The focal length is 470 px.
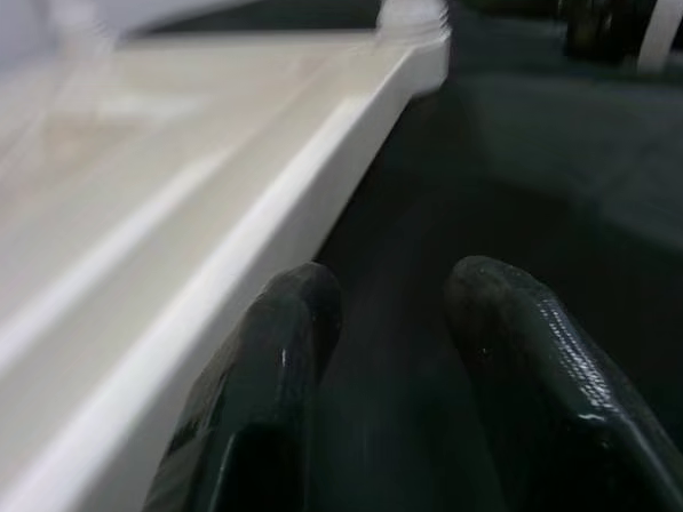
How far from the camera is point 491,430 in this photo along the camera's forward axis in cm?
7.6

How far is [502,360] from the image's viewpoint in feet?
0.233

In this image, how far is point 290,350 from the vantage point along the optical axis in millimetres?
65

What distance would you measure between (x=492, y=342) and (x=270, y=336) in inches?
1.41

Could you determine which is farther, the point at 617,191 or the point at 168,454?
the point at 617,191

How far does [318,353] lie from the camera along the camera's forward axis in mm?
78

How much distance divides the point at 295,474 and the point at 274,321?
0.021 metres

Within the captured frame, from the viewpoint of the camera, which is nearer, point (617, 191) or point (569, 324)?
point (569, 324)

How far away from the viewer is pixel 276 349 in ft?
0.212

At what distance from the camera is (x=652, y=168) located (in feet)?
0.688

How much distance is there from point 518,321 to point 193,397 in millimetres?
48

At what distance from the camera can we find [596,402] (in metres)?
0.057

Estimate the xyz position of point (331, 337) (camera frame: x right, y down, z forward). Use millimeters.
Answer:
(-2, 16, 88)

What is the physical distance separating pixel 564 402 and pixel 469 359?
2.8cm

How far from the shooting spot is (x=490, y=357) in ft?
0.250

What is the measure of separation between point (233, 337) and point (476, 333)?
42 millimetres

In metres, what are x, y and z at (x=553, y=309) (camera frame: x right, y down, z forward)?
(0.032, 0.008, 0.069)

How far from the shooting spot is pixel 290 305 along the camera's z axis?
7.4cm

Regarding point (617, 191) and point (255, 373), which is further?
point (617, 191)

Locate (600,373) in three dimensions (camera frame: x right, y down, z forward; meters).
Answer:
(0.034, 0.015, 0.060)
